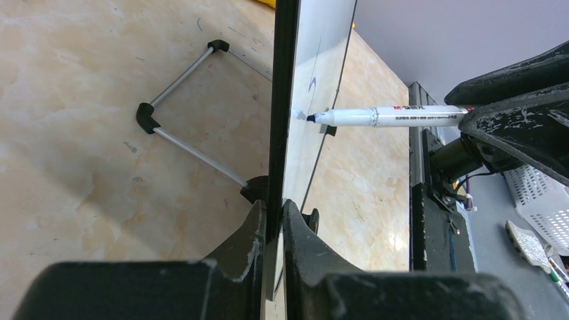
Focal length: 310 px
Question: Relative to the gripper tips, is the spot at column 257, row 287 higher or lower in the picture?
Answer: Lower.

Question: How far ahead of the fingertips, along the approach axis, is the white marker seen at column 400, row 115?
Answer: About 2.9 cm.

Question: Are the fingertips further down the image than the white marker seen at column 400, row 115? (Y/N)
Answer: Y.

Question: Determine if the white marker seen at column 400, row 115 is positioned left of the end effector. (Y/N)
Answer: N

